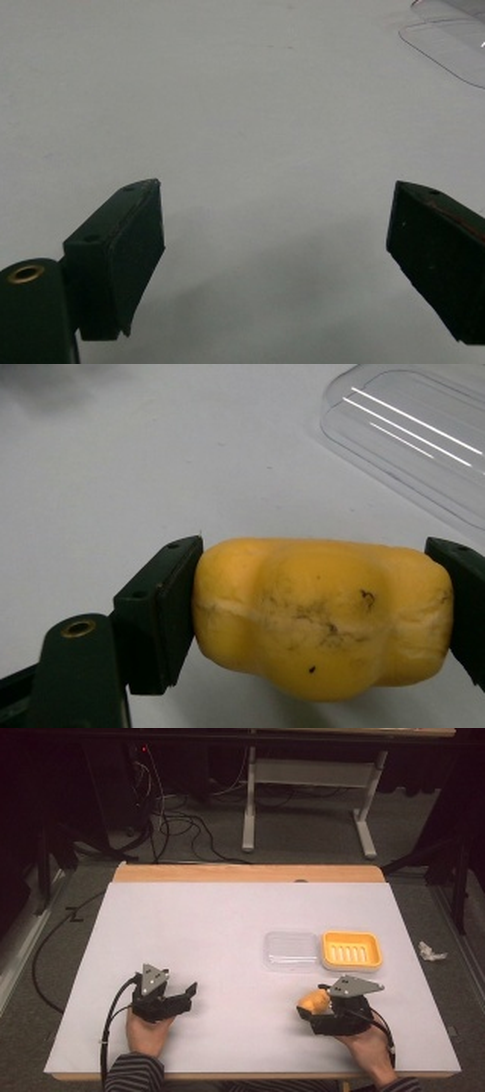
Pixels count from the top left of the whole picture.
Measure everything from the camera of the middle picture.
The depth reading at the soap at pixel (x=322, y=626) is 6.2 centimetres.
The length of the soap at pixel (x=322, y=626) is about 6.1 centimetres.
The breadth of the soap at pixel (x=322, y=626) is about 3.2 centimetres.
